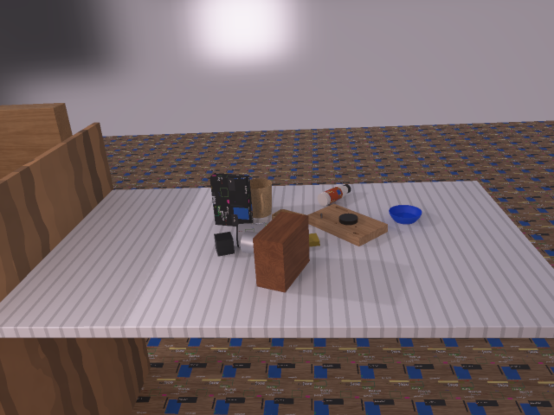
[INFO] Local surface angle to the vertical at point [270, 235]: 90 deg
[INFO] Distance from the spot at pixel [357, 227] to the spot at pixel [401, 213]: 18.6 cm
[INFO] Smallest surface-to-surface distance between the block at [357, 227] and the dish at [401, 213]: 5.0 cm
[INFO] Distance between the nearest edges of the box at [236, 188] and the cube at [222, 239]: 11.4 cm
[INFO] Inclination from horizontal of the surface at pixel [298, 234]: 89 deg
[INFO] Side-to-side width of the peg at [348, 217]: 5.3 cm
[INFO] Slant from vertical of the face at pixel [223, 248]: 0 deg
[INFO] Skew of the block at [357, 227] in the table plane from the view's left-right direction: 50 deg
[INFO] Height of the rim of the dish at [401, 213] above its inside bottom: 2.0 cm
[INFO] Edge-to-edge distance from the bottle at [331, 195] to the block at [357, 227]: 3.2 cm
